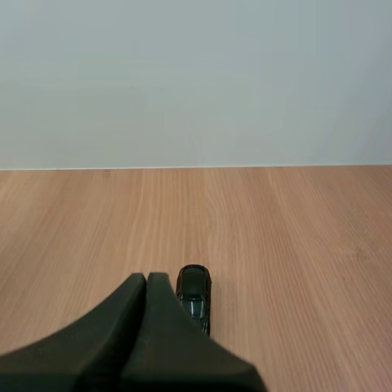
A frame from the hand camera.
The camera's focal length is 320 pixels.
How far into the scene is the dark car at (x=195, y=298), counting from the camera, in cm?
23.4 centimetres
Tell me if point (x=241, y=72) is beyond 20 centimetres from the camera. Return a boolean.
True
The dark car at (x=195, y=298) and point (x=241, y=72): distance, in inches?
10.0 inches
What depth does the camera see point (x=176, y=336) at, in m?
0.068 metres
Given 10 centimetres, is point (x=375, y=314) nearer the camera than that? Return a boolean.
False
